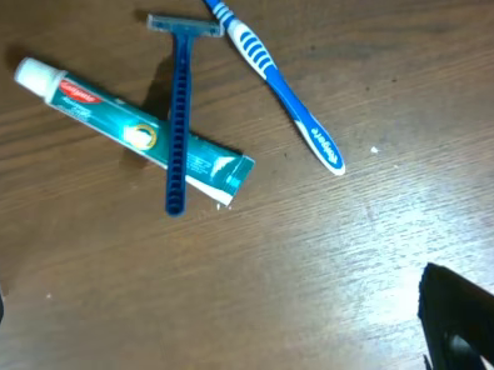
Tell me the along-axis distance from the gripper's tips to the toothpaste tube. [centimeters] A rough figure will do.
15 centimeters

need to line the fingers up with the toothpaste tube, which way, left or right?
right

How far forward of the tool tip is the blue razor at column 186, row 30, along the tool axis? [centimeters] A rough figure will do.
17 centimeters

Is the gripper's aim off the blue razor at column 186, row 30 by no more than 2 centimeters?
no

